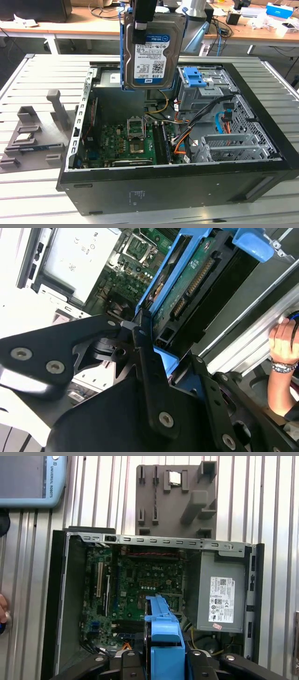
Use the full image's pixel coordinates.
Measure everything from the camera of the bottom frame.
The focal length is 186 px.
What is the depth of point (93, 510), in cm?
49.5
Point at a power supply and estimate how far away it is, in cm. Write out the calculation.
Position in the image: (220, 596)
Edges: (213, 630), (218, 555)
Span in pixels = √((218 - 213)² + (630 - 555)²) = 75 px
Actual span ≈ 12.9 cm
Distance from the camera = focal length × actual span / span in pixels = 186 × 12.9 / 75 = 32.0 cm
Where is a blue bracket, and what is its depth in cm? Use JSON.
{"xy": [163, 638], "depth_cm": 12.1}
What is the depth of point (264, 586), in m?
0.48
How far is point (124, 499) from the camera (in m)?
0.49
